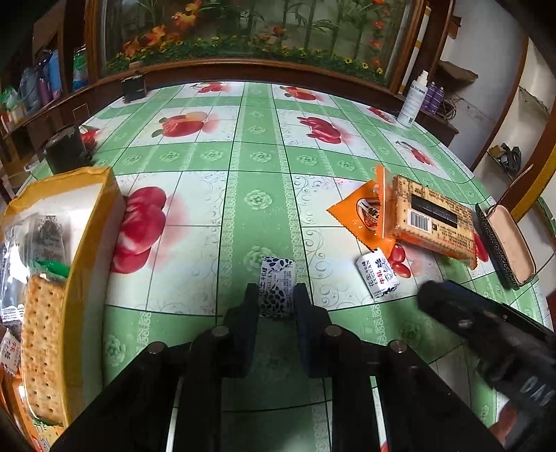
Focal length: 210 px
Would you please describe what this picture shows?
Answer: A black gripper is over a table with a green and white checked cloth patterned with red apples, with a small black-and-white patterned object between its fingers, snack packages to the right and a box of packaged items on the left.
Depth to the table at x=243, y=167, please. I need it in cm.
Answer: 20.4
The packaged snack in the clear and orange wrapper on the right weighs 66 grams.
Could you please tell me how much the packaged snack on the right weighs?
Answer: 66 grams.
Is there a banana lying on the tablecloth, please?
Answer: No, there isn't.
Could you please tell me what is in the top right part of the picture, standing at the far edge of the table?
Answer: It is a white bottle, standing next to some purple containers.
